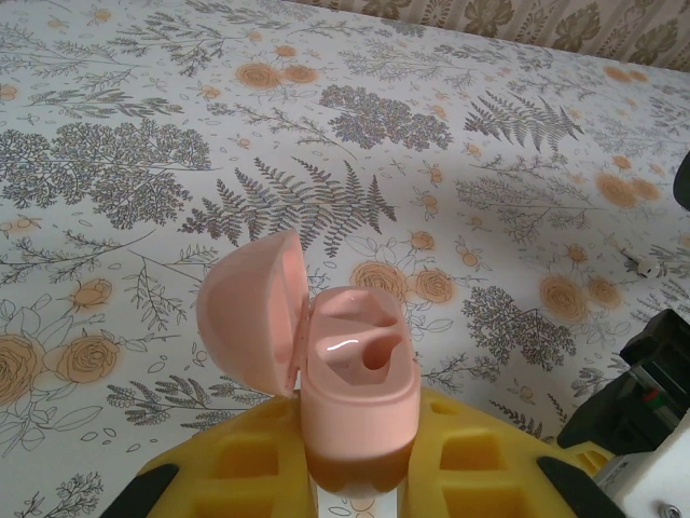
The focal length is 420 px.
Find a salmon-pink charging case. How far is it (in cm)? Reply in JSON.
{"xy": [348, 342], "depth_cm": 7.6}
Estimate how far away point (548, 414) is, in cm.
26.2
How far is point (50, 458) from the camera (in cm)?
19.3
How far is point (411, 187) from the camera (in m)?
0.35
